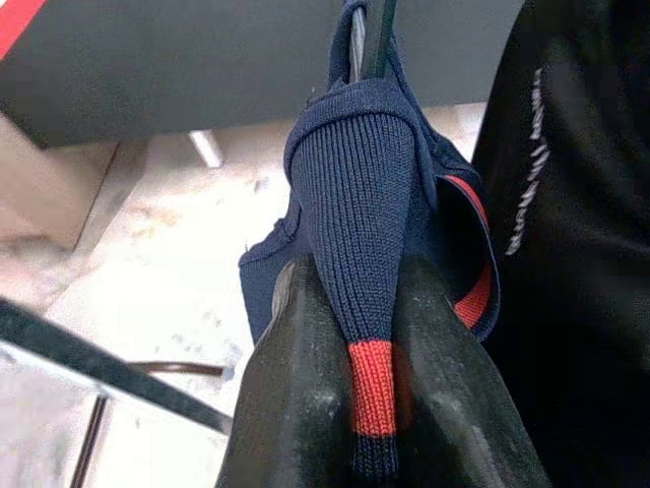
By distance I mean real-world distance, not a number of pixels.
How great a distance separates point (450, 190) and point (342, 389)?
78 mm

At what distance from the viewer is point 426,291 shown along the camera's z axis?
0.232ft

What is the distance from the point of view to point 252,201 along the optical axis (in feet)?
3.459

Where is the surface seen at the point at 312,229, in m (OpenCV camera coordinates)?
(-0.003, -0.003, 0.076)

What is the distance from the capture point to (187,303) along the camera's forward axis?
0.927m

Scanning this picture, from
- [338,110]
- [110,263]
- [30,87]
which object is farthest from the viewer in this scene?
[110,263]

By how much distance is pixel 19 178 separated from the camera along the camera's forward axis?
3.047ft

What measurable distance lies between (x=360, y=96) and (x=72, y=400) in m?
1.013

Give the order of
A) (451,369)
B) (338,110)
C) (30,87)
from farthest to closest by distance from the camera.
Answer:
(30,87), (338,110), (451,369)

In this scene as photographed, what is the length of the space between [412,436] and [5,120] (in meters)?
1.147

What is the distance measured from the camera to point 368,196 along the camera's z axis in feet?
0.238

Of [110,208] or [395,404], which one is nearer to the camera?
[395,404]

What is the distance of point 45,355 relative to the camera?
237mm

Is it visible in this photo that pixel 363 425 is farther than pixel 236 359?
No

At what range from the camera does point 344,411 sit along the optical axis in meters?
0.056

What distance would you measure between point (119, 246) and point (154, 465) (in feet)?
1.777

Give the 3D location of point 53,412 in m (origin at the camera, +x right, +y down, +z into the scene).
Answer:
(-0.573, 0.352, 0.845)

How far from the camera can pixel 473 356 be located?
0.199ft

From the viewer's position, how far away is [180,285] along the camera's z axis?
0.957 m

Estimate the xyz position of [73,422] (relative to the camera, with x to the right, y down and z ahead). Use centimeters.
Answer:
(-52.0, 36.6, 82.8)

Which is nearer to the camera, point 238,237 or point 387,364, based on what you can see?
point 387,364

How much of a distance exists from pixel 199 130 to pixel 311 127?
2.991 ft
